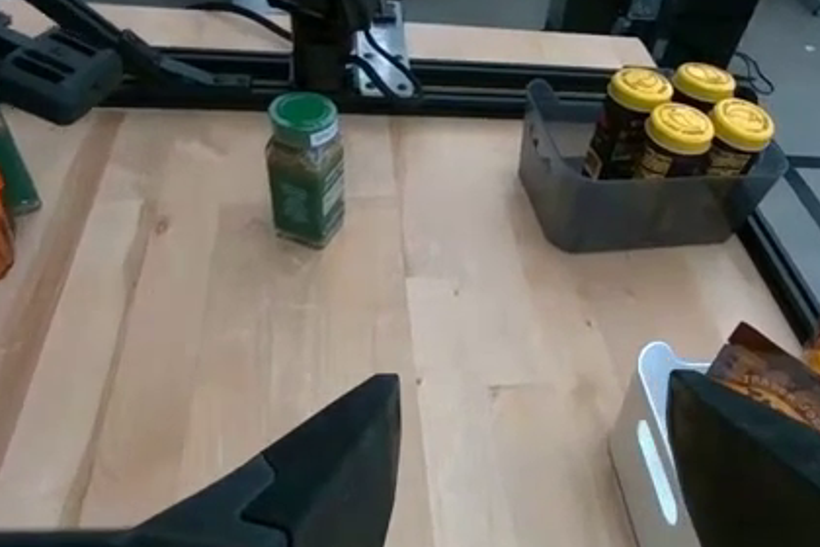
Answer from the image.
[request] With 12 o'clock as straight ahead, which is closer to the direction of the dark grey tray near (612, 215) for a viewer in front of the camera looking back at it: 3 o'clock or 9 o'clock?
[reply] 9 o'clock.
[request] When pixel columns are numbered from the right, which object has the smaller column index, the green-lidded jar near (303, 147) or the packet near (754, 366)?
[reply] The packet.
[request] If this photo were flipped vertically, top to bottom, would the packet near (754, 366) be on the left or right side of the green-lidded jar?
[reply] Right.
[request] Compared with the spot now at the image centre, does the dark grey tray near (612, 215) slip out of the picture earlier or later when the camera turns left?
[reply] Earlier.
